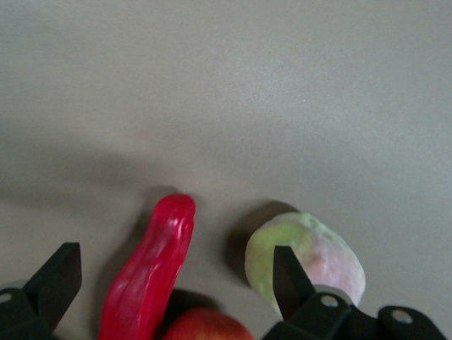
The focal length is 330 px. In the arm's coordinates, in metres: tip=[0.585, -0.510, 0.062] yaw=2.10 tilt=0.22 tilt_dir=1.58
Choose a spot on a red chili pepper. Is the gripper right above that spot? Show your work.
Red chili pepper: pixel (140, 291)
Where the gripper would land: (169, 230)
Gap right in the picture ≈ -0.020 m
Gap up in the picture ≈ -0.036 m
Picture right, in the arm's axes = (cos(yaw), sin(yaw)) = (cos(2.10), sin(2.10)) = (-0.505, 0.863)
Picture up, in the arm's axes = (-sin(yaw), cos(yaw)) = (-0.863, -0.505)
Move = gap right * picture right + gap up * picture up = -0.020 * (-0.505, 0.863) + (-0.036) * (-0.863, -0.505) = (0.041, 0.001) m
New position = tip + move = (0.585, -0.510) + (0.041, 0.001) = (0.626, -0.509) m
Distance to move = sqrt(0.041^2 + 0.001^2) = 0.041 m
Lined up (within 0.02 m)? 0.041 >= 0.02, so no
